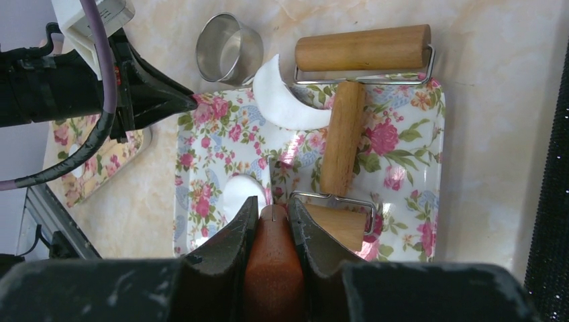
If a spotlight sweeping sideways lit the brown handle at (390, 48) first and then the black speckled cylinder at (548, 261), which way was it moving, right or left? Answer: Right
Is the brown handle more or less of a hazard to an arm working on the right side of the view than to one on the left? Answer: More
